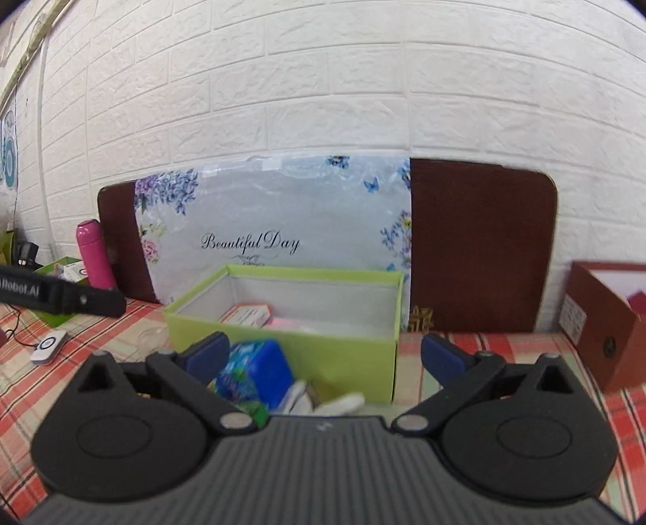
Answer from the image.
does pixel (173, 217) sit closer to the lens than the blue pack at (254, 374) does
True or false? Answer: False.
does pixel (471, 86) sit closer to the lens than pixel (295, 116) does
True or false? Answer: True.
Figure out whether pixel (407, 330) or pixel (495, 88) is nearer the camera. Answer: Pixel (495, 88).
How far into the scene is pixel (179, 154), counting from the camera? I need it in centimeters. Round it. Answer: 45 cm.
Give me the depth of pixel (321, 226). I need it in centimeters. Round it. Answer: 41 cm.
